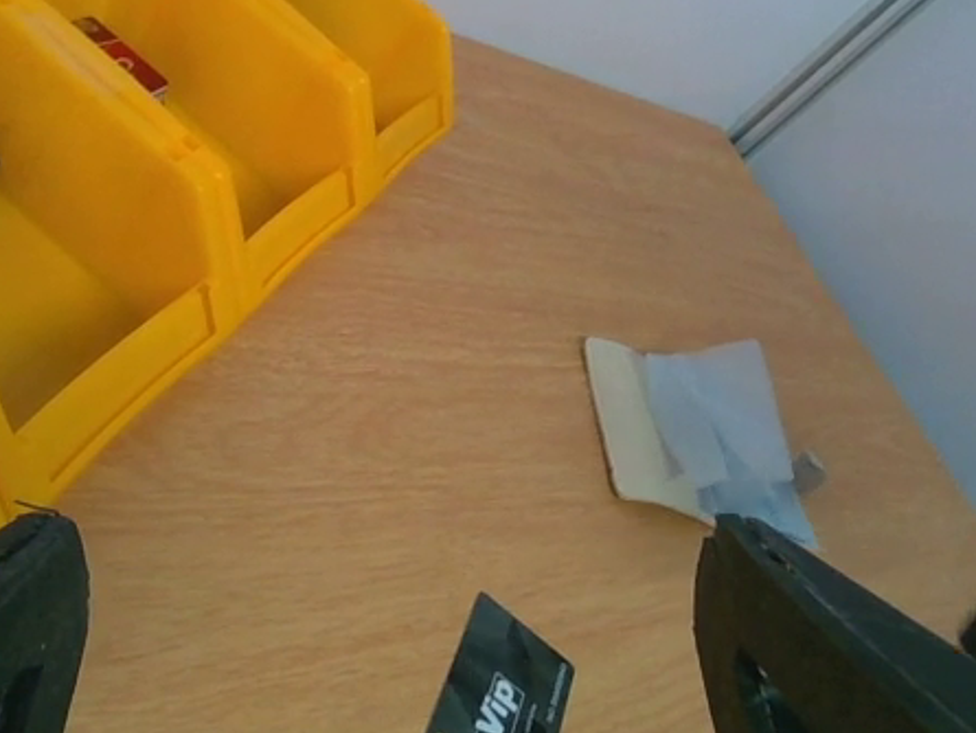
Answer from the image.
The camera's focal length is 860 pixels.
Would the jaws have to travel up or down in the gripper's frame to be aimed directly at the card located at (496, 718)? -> down
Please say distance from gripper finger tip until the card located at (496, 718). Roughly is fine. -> 28 cm
